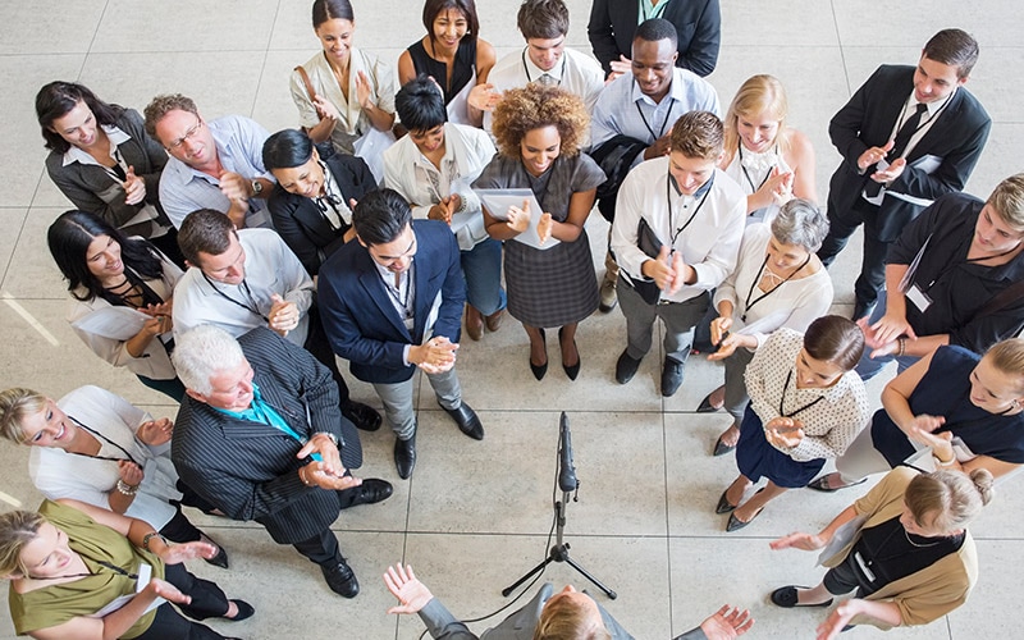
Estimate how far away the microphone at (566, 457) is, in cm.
287.1
